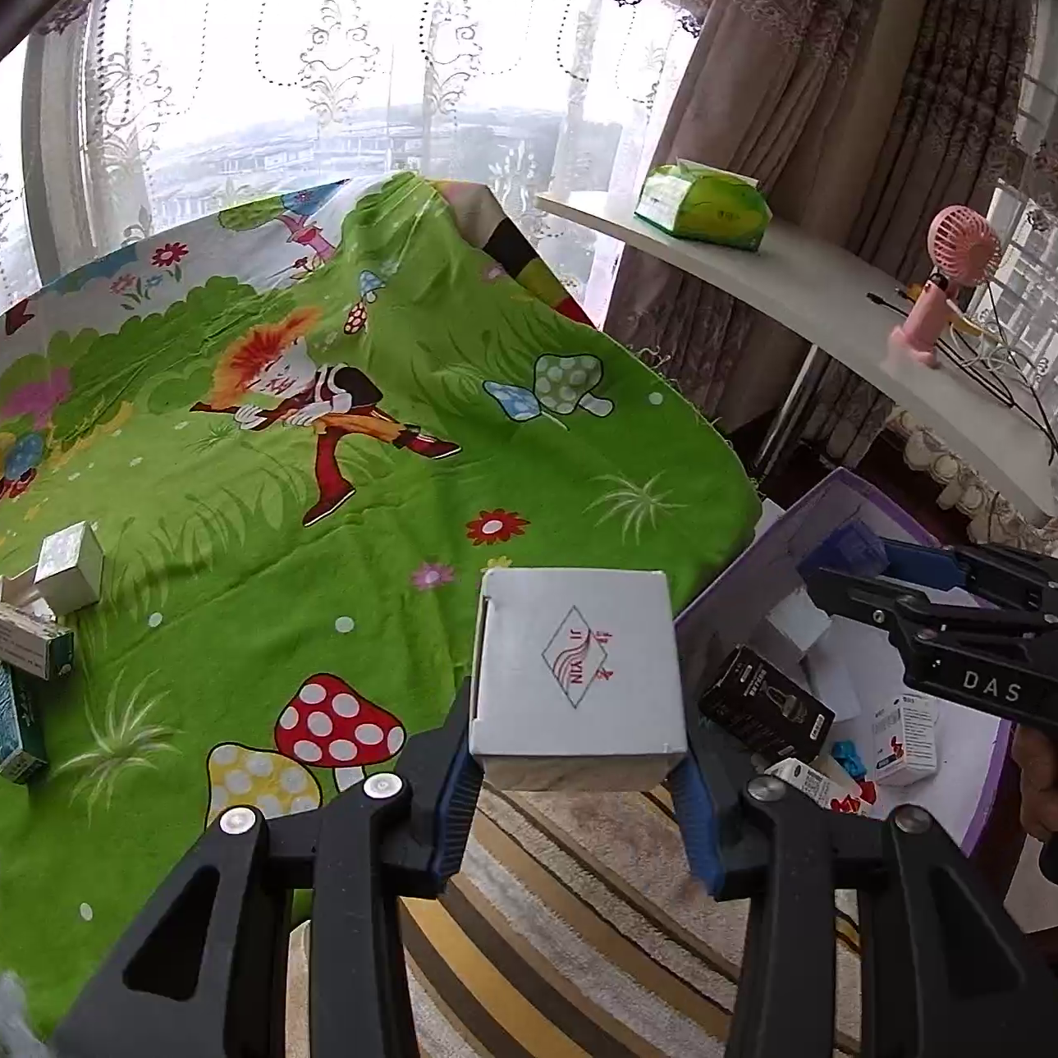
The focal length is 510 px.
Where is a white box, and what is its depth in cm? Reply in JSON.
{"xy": [578, 703], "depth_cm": 9.1}
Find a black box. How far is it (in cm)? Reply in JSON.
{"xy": [751, 696], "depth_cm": 28.7}
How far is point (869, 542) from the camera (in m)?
0.20
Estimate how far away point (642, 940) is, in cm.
11.2
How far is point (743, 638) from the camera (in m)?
0.34
